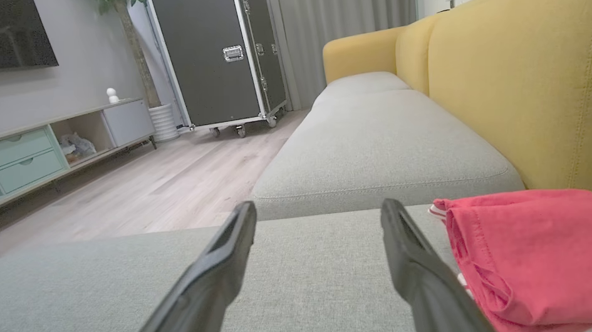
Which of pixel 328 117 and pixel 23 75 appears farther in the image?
pixel 23 75

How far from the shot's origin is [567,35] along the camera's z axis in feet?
1.455

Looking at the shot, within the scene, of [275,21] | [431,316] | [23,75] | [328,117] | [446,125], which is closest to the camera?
[431,316]

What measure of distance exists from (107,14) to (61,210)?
2.206 meters

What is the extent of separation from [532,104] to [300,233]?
19.35 inches

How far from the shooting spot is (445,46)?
1.125 metres

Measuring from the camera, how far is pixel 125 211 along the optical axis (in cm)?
166.4

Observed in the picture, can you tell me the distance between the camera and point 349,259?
311 millimetres

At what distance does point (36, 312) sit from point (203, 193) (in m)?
1.355

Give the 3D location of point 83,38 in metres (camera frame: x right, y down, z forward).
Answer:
(-1.871, -1.122, 2.841)

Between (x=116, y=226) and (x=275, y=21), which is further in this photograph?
(x=275, y=21)

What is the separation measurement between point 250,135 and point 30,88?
5.332 ft

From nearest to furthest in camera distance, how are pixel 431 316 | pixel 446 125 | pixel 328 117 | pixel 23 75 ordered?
pixel 431 316 → pixel 446 125 → pixel 328 117 → pixel 23 75

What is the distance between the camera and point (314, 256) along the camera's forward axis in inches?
12.88

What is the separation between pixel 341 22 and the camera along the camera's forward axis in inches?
132.62

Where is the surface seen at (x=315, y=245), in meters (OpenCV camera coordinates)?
(0.023, 0.092, 0.352)

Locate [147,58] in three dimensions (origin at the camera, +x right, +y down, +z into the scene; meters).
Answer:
(-1.564, -1.135, 3.407)

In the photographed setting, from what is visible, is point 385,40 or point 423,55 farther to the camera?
point 385,40

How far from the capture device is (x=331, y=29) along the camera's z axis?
3.411 meters

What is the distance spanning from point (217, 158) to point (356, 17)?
220.3cm

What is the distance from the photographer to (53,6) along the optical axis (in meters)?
2.598

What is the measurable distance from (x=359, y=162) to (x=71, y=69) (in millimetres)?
2964

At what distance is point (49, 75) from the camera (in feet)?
8.157
